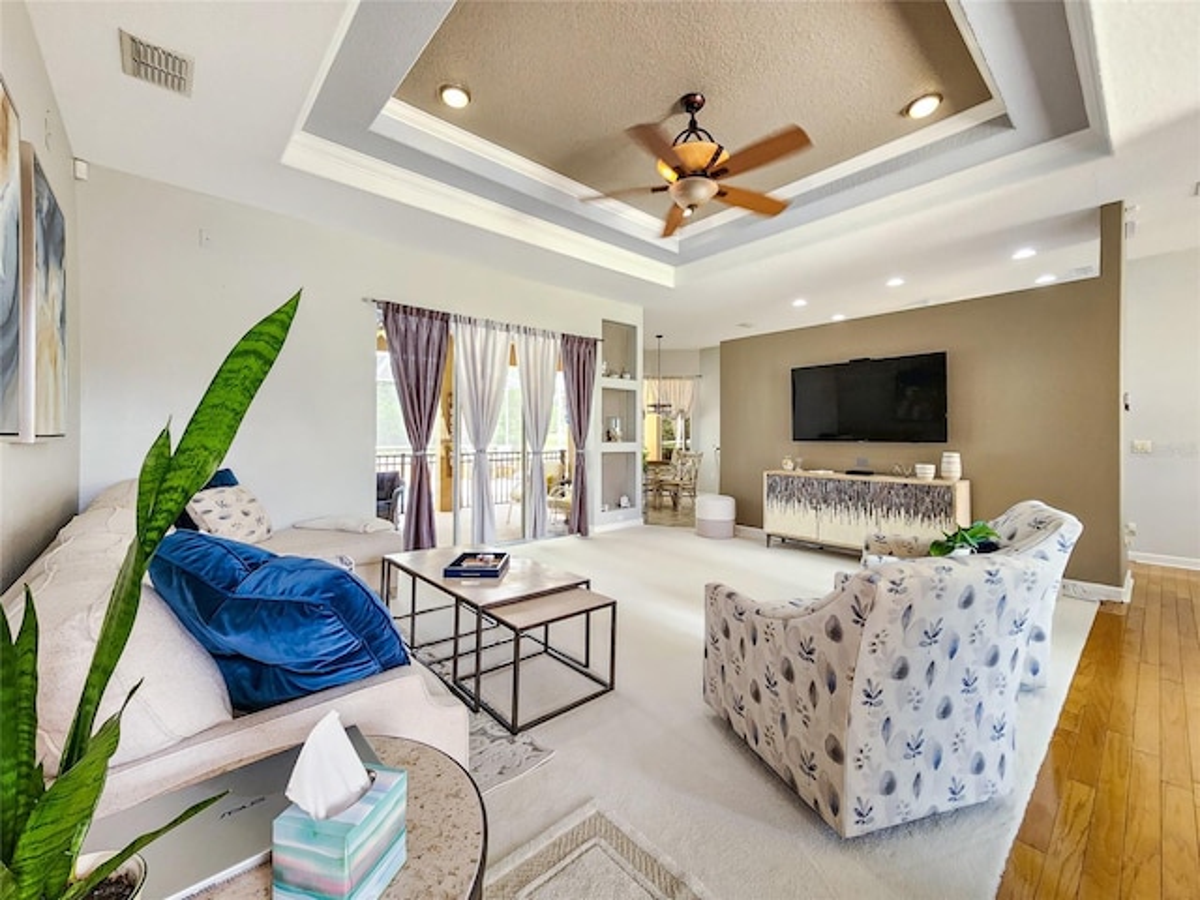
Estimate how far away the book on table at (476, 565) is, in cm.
258.4
